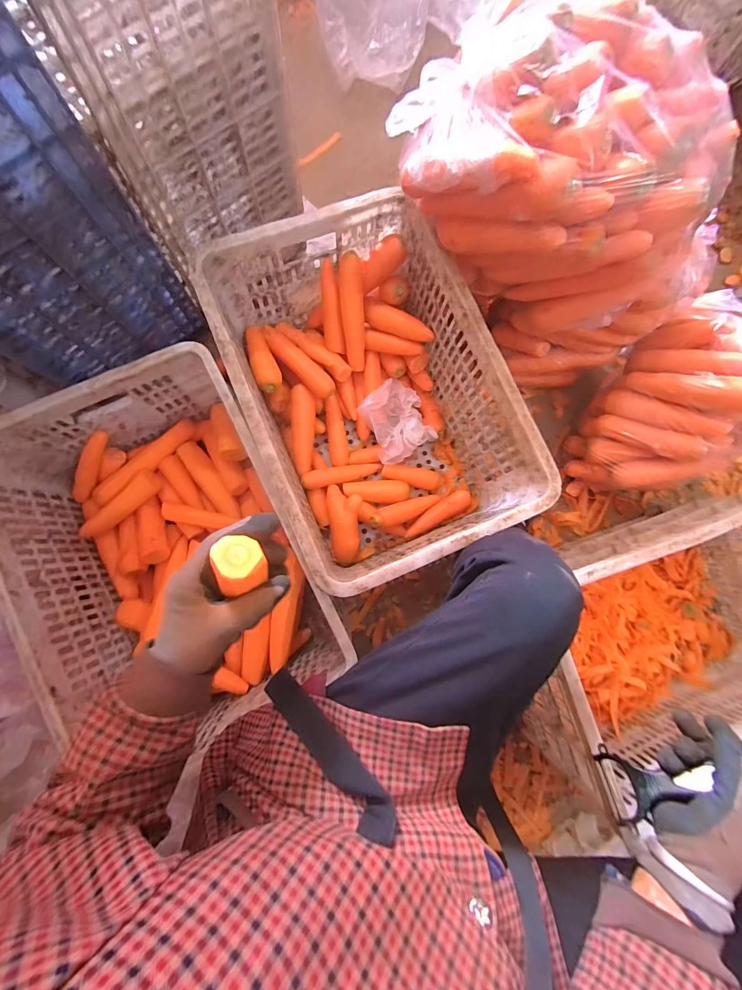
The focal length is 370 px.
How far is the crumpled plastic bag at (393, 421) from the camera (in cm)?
70.4
